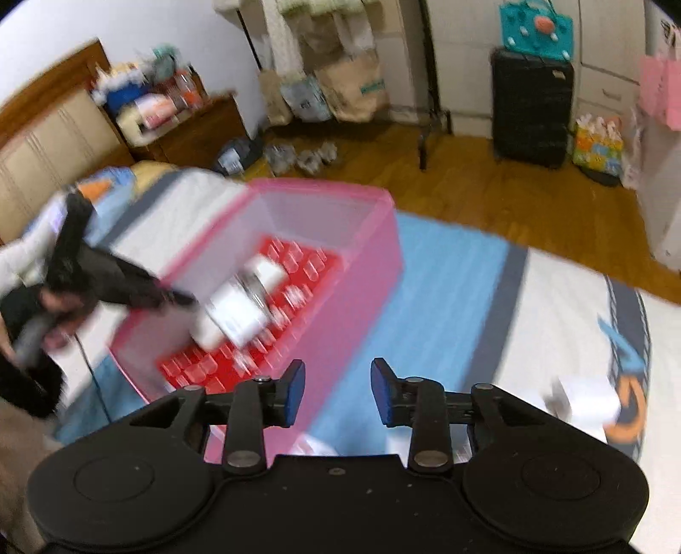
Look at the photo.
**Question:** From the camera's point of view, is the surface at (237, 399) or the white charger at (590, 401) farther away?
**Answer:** The white charger at (590, 401)

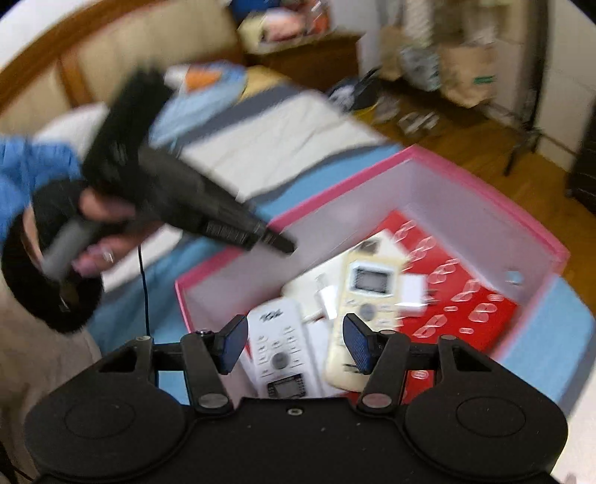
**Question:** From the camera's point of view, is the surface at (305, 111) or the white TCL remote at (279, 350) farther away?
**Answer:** The surface at (305, 111)

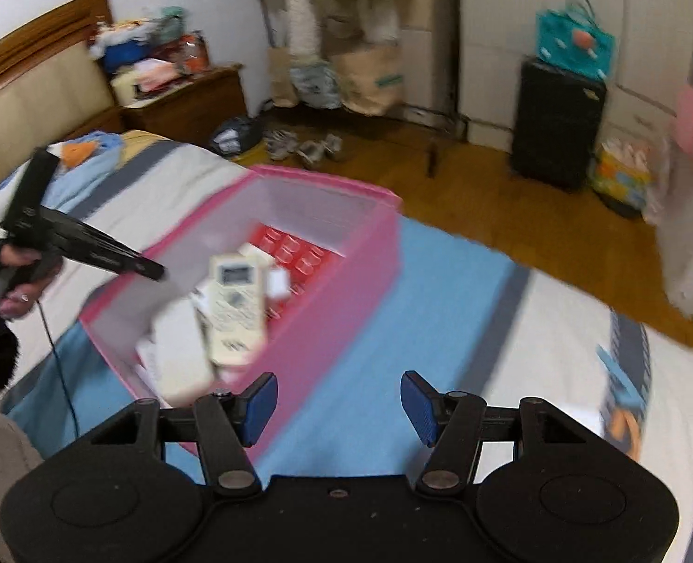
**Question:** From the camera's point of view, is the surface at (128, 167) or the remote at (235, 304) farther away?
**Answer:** The surface at (128, 167)

